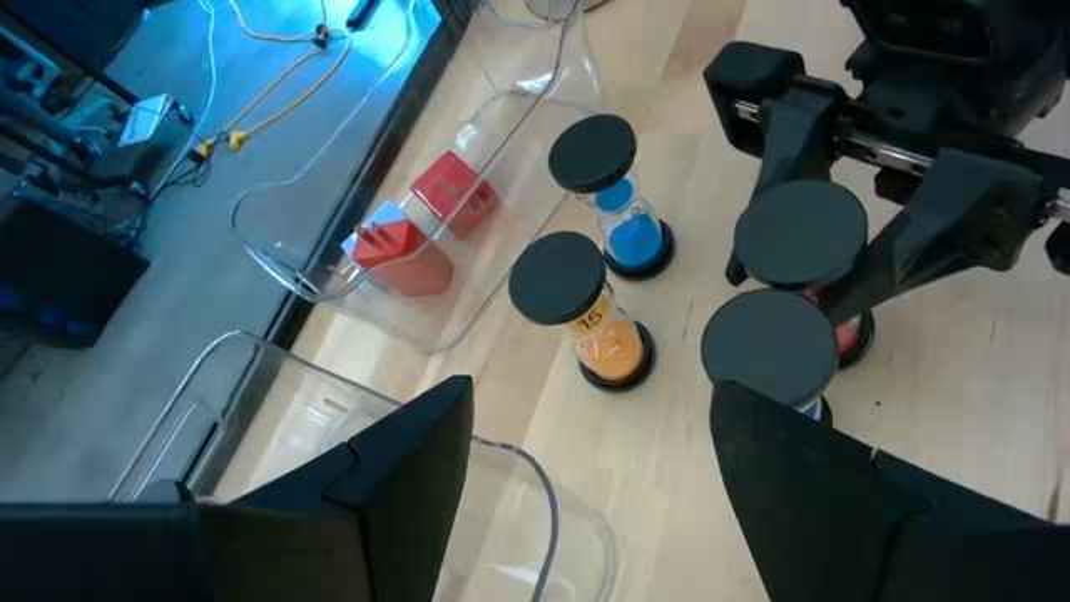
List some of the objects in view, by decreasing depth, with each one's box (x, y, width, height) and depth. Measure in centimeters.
yellow extension cord: [197, 0, 154, 157], 259.2 cm
black box: [0, 197, 149, 151], 214.7 cm
red plastic block: [411, 150, 89, 89], 42.1 cm
red plastic block: [353, 221, 100, 75], 37.1 cm
clear plastic bin: [232, 0, 370, 353], 33.2 cm
clear plastic bin: [112, 333, 505, 269], 30.0 cm
orange sand timer: [508, 232, 147, 159], 24.5 cm

